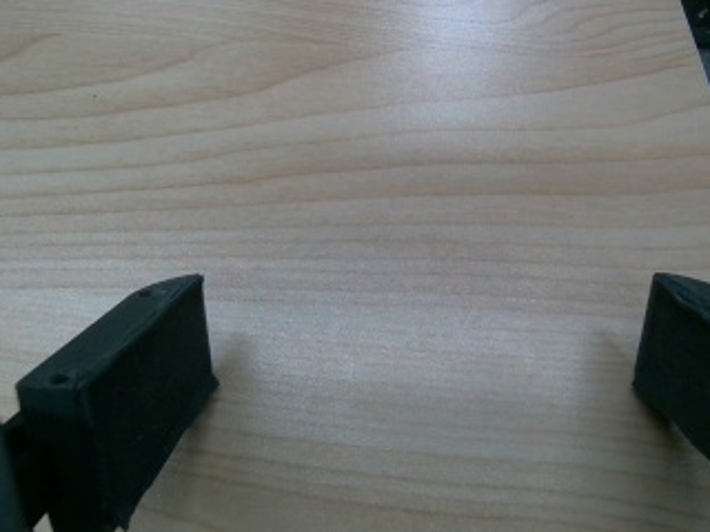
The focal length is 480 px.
Q1. How far from the spot at pixel (249, 455) is the spot at pixel (695, 298) in cm? Just the number.
A1. 8.3

Q2. Compared with the spot at pixel (32, 256), is the spot at pixel (697, 309) farther from the camera?
A2. no

Q3. ok so the spot at pixel (209, 178) and the spot at pixel (382, 338), which one is further away from the camera in this shot
A3. spot at pixel (209, 178)

Q4. how far is the spot at pixel (697, 309) from the spot at pixel (382, 338) in real life
(Unit: cm) Just the number.
A4. 5.8

Q5. Check whether the distance from the camera to the spot at pixel (695, 298) is below 9 cm.
A5. yes

Q6. Tell me the distance from the camera to the spot at pixel (174, 393). (Unit: cm) Just the number.
A6. 7.6

